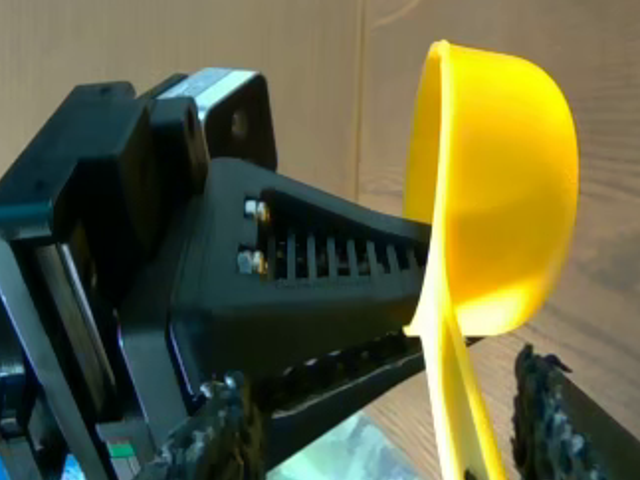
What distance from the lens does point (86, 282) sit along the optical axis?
118mm

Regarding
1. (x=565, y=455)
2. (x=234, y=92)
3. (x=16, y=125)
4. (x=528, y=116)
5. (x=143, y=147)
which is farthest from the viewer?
(x=16, y=125)

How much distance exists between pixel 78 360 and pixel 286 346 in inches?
1.52

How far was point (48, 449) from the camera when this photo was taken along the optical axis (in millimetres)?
139

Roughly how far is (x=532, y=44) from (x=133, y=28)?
1.569 ft

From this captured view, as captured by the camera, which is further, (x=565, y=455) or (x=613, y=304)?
(x=613, y=304)

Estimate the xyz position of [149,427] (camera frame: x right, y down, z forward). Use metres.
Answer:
(-0.032, 0.036, 0.129)

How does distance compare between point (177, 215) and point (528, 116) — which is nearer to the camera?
point (528, 116)

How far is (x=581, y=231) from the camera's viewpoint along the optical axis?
35.9cm

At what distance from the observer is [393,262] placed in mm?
155

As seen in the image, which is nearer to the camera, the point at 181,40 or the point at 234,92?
the point at 234,92

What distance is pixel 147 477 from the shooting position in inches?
2.74

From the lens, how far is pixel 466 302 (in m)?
0.113

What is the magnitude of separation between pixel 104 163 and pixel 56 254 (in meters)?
0.021

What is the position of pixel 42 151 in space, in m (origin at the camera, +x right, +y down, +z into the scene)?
(-0.052, -0.017, 0.124)

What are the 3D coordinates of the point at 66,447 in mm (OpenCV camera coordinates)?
(-53, 44, 143)

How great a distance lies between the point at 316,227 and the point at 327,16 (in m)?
0.673

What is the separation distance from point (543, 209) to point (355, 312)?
0.142ft

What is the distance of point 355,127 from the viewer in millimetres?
798

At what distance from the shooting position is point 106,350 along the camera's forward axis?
12.5 cm

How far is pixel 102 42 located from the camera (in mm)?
714

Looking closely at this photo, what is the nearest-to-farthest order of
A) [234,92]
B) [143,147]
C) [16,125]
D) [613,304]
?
[143,147]
[234,92]
[613,304]
[16,125]

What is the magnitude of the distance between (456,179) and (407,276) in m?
0.042
